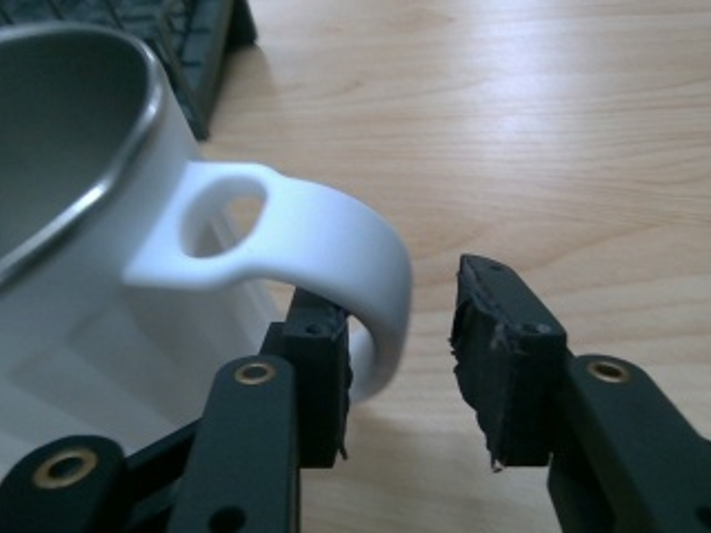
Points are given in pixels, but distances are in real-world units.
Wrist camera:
1. Calculate the distance from point [658, 260] to point [325, 485].
0.13 metres.
2. Is point [283, 52] nearer to the point the photo was taken from than point [398, 431]? Reply YES or NO.
NO.
3. Which is farther from the spot the photo was taken from, point [298, 332] or point [325, 485]?
Point [325, 485].
4. Is point [658, 260] farther from the camera than point [29, 101]? Reply YES or NO.
YES.
5. At what distance from the camera does point [492, 383] appear?
0.08 metres.
